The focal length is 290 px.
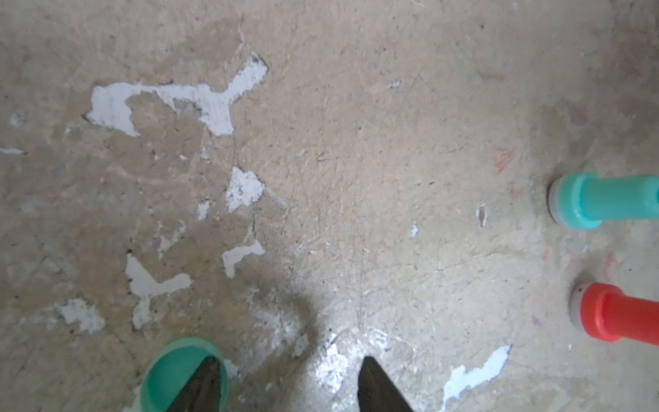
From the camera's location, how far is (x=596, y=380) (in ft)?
0.571

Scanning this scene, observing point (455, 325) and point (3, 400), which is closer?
point (3, 400)

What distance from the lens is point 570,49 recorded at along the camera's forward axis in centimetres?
18.0

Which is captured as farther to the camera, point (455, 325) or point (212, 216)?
point (455, 325)

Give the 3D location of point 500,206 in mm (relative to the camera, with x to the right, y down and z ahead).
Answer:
(81, 0, 154)

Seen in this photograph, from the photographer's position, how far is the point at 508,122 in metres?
0.158

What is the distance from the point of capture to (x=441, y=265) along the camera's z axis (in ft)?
0.452

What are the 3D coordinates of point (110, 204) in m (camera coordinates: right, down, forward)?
(-0.071, 0.000, 0.086)

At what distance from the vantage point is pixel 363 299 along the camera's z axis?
0.121m

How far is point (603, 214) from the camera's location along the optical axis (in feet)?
0.493

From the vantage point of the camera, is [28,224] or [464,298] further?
[464,298]

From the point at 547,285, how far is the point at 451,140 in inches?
3.45

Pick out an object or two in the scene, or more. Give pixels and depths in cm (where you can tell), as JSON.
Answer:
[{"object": "green cap", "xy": [176, 378]}, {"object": "green stamp", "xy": [611, 200], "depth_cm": 14.6}]

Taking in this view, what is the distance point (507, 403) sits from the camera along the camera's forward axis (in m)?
0.149

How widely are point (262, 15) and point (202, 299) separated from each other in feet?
0.332

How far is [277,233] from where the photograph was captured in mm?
108

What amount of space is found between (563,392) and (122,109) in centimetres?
23.3

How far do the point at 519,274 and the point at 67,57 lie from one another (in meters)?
0.204
